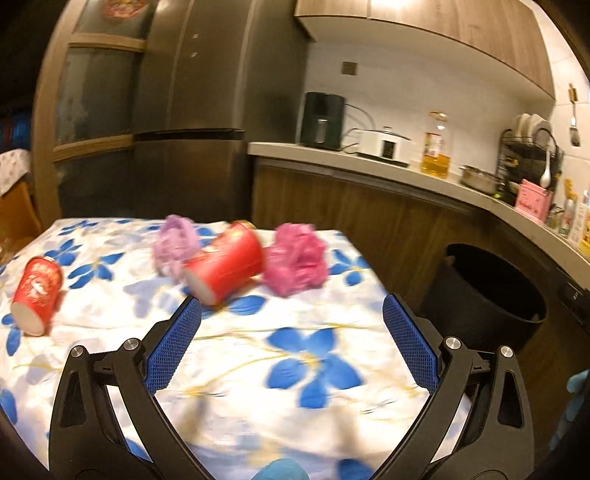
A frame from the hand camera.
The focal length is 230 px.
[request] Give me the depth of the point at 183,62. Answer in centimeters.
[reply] Approximately 66.2 cm.
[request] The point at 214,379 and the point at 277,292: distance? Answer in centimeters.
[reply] Approximately 13.5 cm.
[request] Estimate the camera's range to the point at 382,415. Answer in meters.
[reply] Approximately 0.132 m.
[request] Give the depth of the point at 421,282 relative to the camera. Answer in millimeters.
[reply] Approximately 808 mm.
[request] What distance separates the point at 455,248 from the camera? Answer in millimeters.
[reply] Approximately 327 mm.
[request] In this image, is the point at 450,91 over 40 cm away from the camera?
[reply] Yes.
